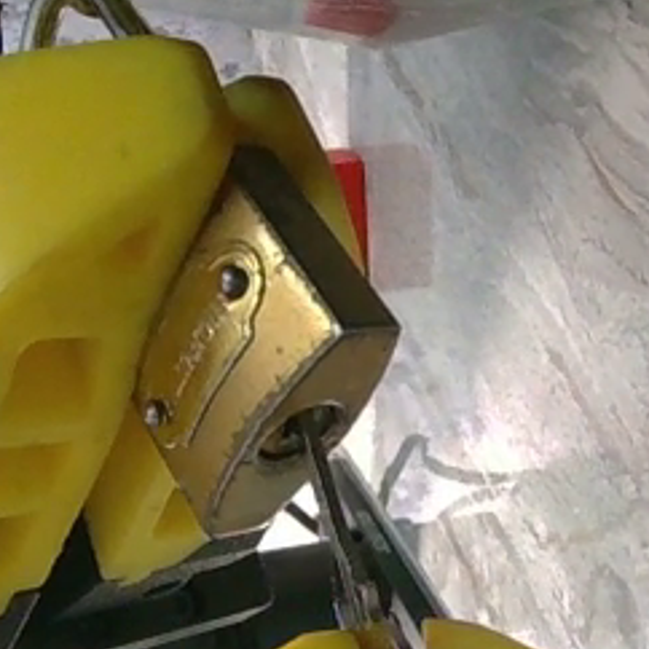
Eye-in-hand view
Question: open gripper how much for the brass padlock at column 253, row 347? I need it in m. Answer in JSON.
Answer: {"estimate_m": 0.022}

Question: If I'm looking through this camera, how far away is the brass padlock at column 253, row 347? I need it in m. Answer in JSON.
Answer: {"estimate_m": 0.094}

